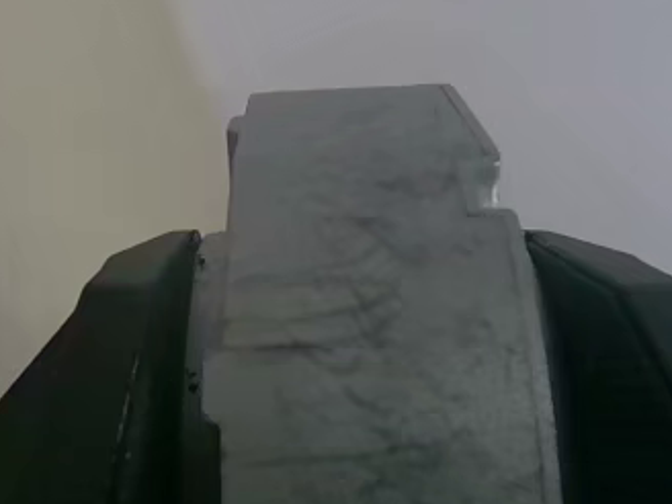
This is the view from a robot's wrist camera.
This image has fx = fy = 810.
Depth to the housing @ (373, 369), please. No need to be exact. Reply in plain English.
Along the camera's viewing axis, the housing @ (373, 369) is 0.07m out.
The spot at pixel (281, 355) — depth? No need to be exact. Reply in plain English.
The picture puts the spot at pixel (281, 355) at a depth of 0.07m.
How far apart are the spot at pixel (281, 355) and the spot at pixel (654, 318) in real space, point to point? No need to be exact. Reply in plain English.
A straight line from the spot at pixel (281, 355) to the spot at pixel (654, 318) would be 0.03m long.
